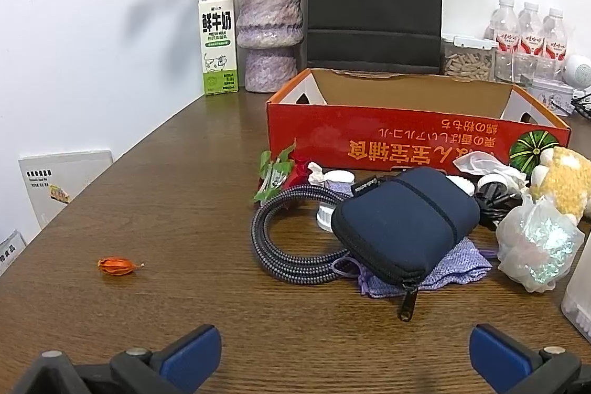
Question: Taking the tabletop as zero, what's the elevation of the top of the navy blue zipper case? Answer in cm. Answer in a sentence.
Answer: Its top is 5.6 centimetres up.

